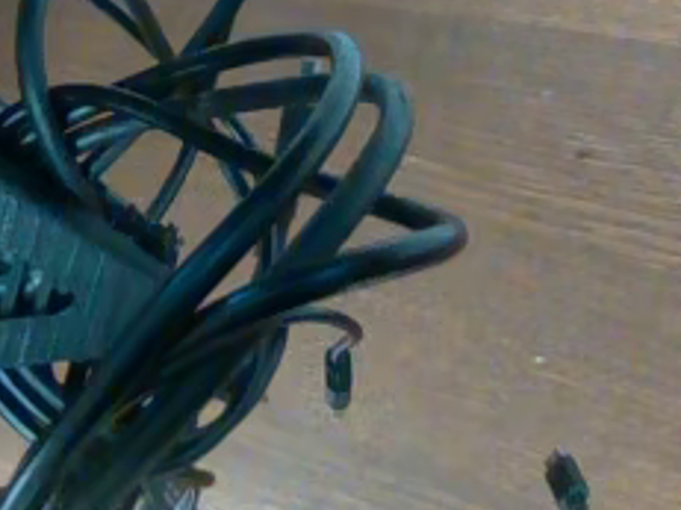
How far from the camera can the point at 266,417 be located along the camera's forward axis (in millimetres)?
498

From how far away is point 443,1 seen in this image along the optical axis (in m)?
0.526

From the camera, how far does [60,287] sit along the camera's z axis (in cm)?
14.0

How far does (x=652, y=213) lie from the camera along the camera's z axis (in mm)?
438

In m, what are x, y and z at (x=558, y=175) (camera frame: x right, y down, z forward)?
(0.104, -0.038, 0.464)

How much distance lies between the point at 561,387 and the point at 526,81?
6.18 inches

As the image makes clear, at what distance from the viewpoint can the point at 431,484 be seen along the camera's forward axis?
0.447 metres

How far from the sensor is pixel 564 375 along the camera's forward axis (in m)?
0.434

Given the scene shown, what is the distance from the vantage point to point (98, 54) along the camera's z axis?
0.647 metres

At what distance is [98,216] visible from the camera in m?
0.147

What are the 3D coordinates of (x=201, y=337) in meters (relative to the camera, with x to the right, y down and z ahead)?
(-0.019, 0.011, 0.130)

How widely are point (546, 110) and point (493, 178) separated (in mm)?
42

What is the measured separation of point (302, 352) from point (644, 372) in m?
0.172

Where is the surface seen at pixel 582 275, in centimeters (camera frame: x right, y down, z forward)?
(11.0, 0.9, 44.4)

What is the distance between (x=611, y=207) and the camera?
0.447m
